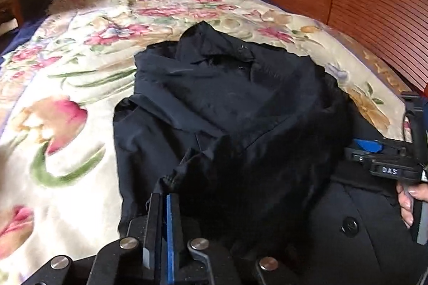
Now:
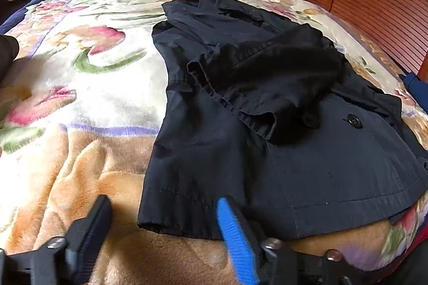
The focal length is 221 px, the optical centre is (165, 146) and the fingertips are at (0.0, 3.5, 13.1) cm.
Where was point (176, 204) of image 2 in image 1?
out of view
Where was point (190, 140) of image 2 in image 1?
out of view
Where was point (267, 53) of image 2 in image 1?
[248, 156]
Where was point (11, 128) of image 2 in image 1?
out of view
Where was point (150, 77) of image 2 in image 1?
[104, 201]
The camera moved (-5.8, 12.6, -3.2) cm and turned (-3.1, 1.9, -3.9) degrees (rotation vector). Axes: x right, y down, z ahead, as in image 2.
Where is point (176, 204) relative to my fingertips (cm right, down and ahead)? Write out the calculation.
Same point in image 1: out of view, so can't triangulate
Depth ≈ 12.1 cm
Right of the camera = (x - centre x) · depth / focal length = (176 - 165) · 12.1 / 221 = 0.6 cm
Down from the camera = (y - centre y) · depth / focal length = (204 - 146) · 12.1 / 221 = 3.2 cm
From the fingertips = (right, down, depth) - fingertips = (0.6, 3.2, 12.1) - (0.0, 3.5, 13.1) = (0.6, -0.3, -1.0) cm
Between the fingers? yes
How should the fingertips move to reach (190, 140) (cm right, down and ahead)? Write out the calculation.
Same point in image 1: out of view, so can't triangulate
Depth ≈ 17.2 cm
Right of the camera = (x - centre x) · depth / focal length = (190 - 165) · 17.2 / 221 = 1.9 cm
Down from the camera = (y - centre y) · depth / focal length = (140 - 146) · 17.2 / 221 = -0.5 cm
From the fingertips = (right, down, depth) - fingertips = (1.9, -0.5, 17.2) - (0.0, 3.5, 13.1) = (1.9, -4.0, 4.1) cm
Between the fingers? no
